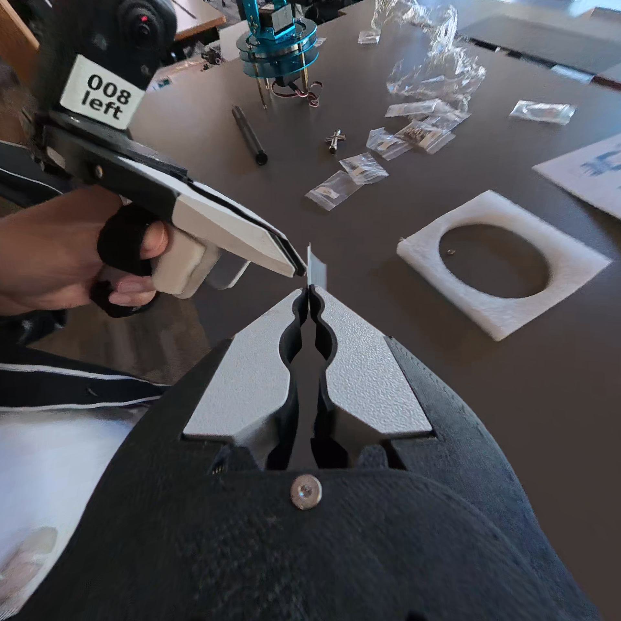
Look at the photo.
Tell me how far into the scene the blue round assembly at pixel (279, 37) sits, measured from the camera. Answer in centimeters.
36.9 centimetres
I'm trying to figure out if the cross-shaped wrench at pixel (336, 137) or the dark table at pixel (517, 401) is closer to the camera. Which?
The dark table
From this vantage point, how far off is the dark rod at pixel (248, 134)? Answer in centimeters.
37.3 centimetres
